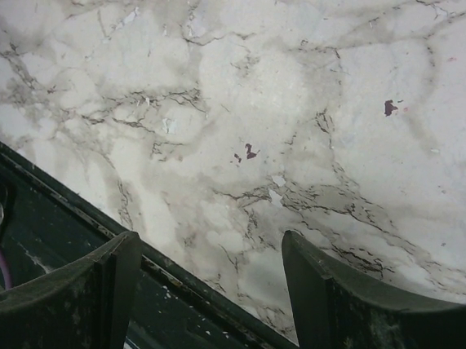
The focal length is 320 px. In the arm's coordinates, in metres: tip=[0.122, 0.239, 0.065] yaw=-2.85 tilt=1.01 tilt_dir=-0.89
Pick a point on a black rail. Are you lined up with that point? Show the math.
Black rail: pixel (58, 236)
Going straight down, the gripper lands at: (260, 231)
Error right in the picture ~ -0.210 m
Error up in the picture ~ -0.010 m
Picture right, in the arm's axes = (cos(yaw), sin(yaw)) = (cos(-2.85), sin(-2.85)) = (-0.958, -0.287)
Picture up, in the arm's axes = (-sin(yaw), cos(yaw)) = (0.287, -0.958)
Move = error right * picture right + error up * picture up = -0.210 * (-0.958, -0.287) + (-0.010) * (0.287, -0.958) = (0.198, 0.070) m
Goal = tip + move = (0.122, 0.239) + (0.198, 0.070) = (0.320, 0.309) m
Length of the move = sqrt(0.198**2 + 0.070**2) = 0.210 m
Lined up (within 0.02 m)? 0.210 >= 0.02, so no
